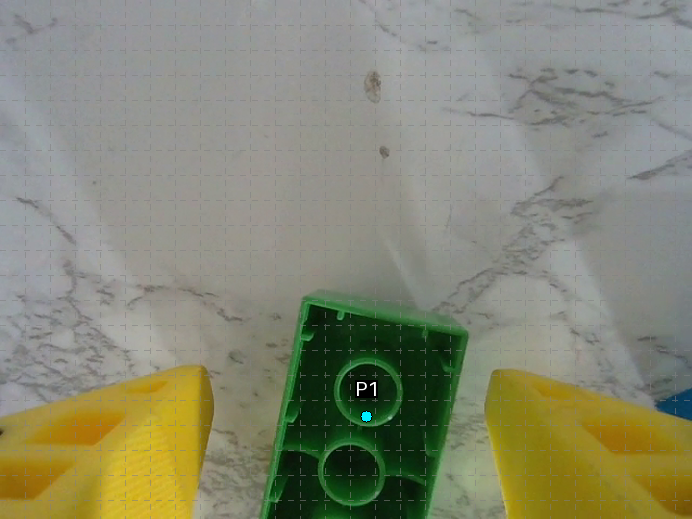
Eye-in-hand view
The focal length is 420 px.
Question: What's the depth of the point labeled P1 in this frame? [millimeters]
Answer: Looks like 84 mm.

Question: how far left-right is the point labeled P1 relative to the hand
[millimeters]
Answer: About 3 mm to the right, I think.

